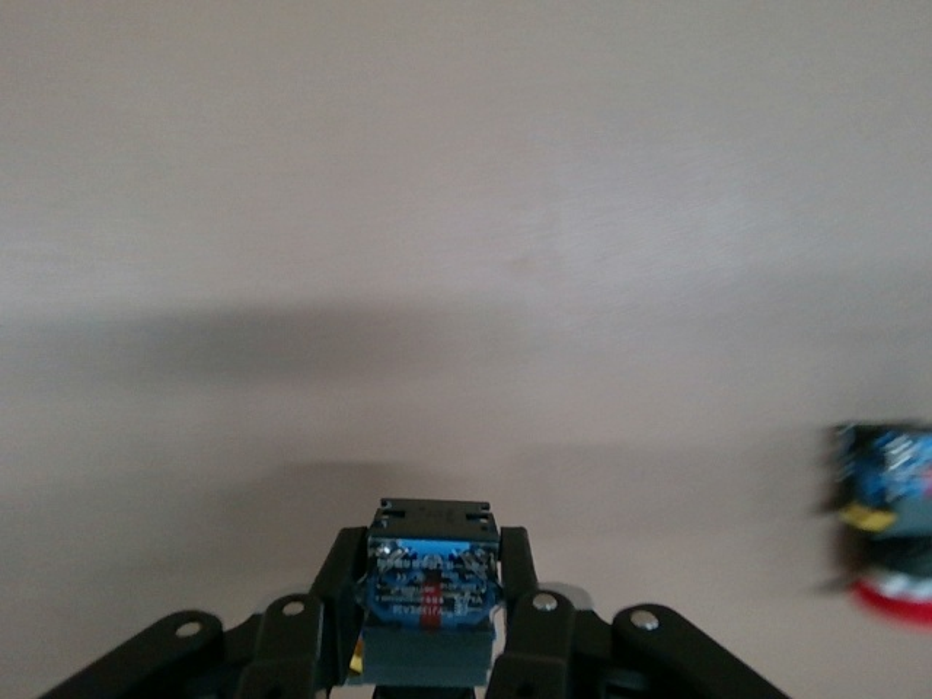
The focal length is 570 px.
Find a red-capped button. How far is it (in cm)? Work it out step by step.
Pixel: (889, 524)
Endpoints: (876, 424), (876, 610)
Span in pixels = 610 - 424 = 186 px
Real span: about 7.6 cm
Depth = focal length * real span / span in pixels = 570 * 7.6 / 186 = 23.3 cm
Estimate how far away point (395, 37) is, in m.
0.213
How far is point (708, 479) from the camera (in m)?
0.238
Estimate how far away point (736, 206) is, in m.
0.226
